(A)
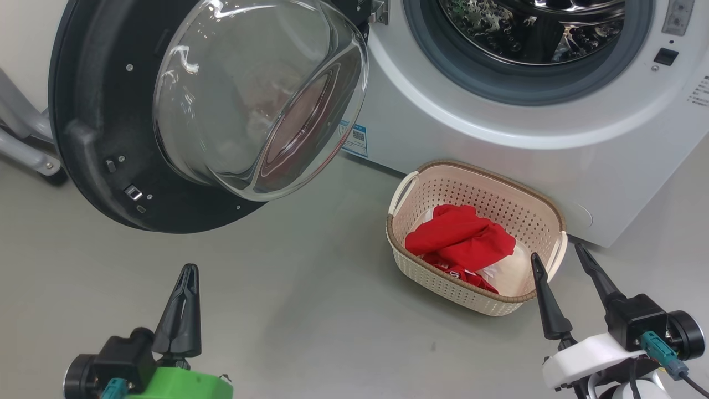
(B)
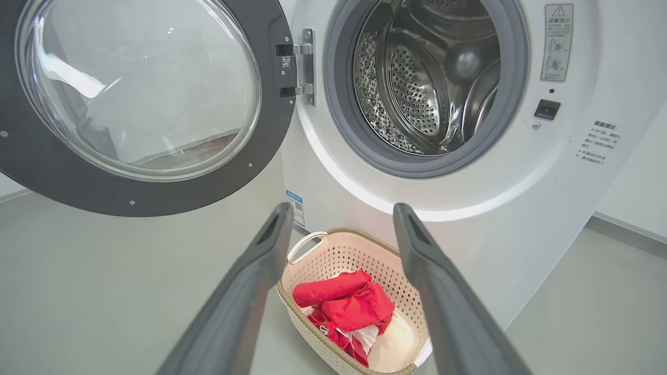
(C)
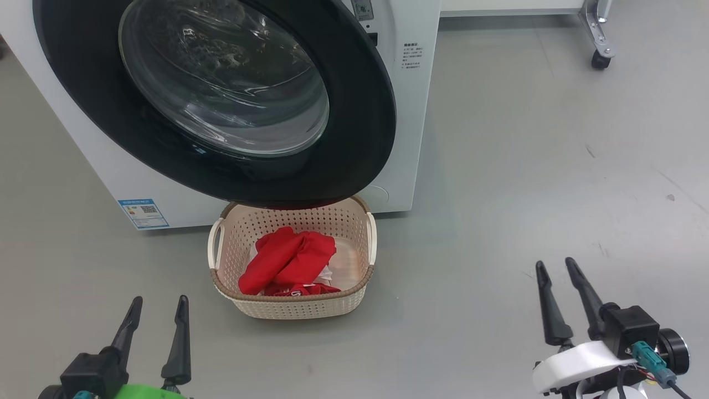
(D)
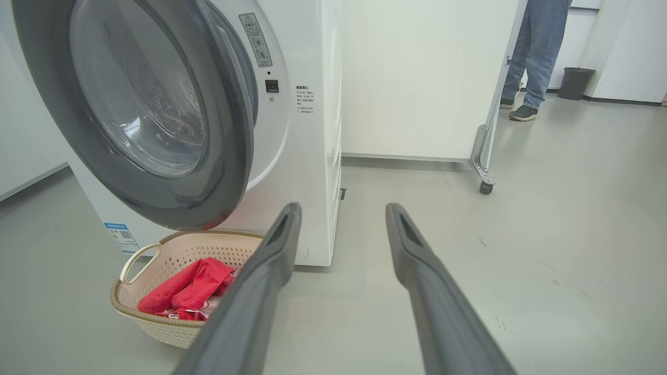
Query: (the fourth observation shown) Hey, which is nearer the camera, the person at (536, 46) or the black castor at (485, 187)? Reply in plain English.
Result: I'd say the black castor.
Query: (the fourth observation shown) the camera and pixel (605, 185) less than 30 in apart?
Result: nope
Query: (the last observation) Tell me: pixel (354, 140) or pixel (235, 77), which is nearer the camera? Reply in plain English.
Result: Pixel (235, 77).
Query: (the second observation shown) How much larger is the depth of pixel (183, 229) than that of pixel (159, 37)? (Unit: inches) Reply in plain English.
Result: Pixel (183, 229) is farther by 17 in.
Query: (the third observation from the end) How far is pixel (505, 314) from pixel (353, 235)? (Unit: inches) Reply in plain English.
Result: It's about 12 in.
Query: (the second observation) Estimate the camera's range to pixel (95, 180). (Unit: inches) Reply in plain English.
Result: Looks like 14 in.
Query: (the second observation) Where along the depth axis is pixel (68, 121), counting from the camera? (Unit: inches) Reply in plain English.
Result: Depth: 12 in.
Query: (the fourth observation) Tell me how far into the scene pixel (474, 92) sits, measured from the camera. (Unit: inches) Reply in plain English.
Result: 37 in or so.
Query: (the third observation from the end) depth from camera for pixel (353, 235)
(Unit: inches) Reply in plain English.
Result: Around 22 in.
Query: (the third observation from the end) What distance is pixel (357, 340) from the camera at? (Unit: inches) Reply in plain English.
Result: Maybe 17 in.
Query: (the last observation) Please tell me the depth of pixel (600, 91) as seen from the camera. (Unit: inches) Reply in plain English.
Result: It's roughly 91 in from the lens.
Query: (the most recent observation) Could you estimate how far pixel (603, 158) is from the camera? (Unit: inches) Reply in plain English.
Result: Depth: 49 in.
